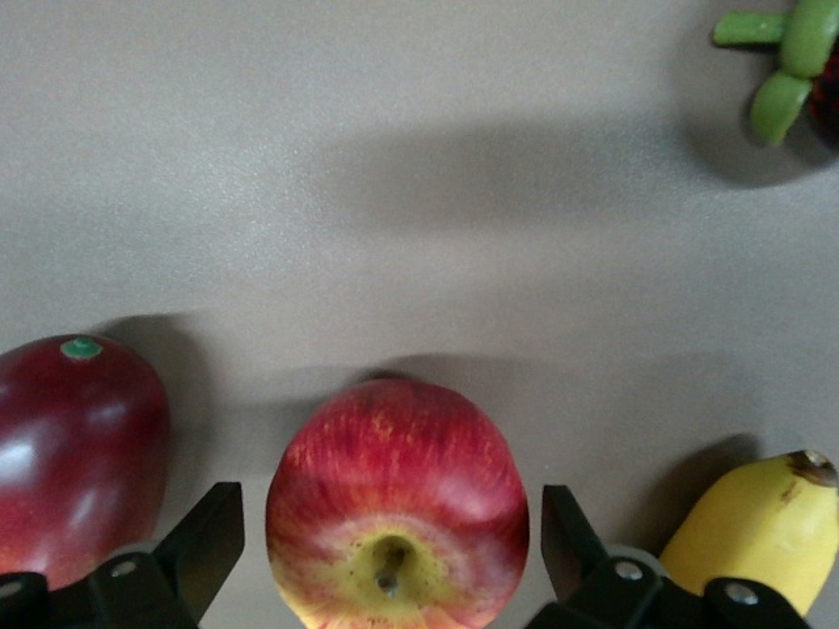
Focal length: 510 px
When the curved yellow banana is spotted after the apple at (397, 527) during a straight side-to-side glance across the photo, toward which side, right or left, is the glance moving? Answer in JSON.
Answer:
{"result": "right"}
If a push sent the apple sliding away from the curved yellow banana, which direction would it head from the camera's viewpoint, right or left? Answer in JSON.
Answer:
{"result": "left"}
